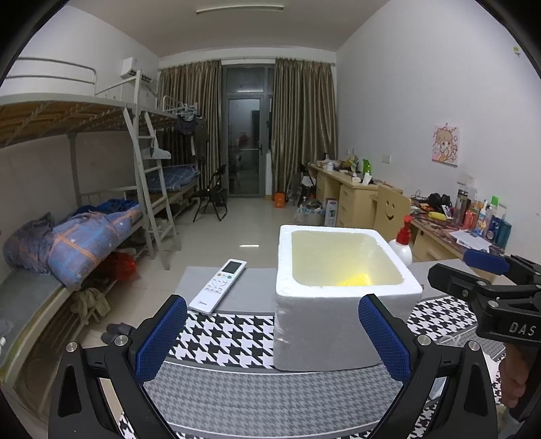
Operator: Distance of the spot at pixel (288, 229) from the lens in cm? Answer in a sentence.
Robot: The depth is 33.5 cm.
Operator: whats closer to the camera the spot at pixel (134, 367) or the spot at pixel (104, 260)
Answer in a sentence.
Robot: The closer one is the spot at pixel (134, 367).
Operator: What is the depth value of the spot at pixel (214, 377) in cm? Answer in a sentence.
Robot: I'd say 24.3 cm.
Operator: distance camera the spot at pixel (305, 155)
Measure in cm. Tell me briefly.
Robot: 352.2 cm.
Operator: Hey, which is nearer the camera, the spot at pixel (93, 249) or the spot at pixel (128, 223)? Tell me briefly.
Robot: Closer: the spot at pixel (93, 249)
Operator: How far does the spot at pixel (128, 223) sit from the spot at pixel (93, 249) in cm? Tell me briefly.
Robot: Around 59.4 cm, point to point.
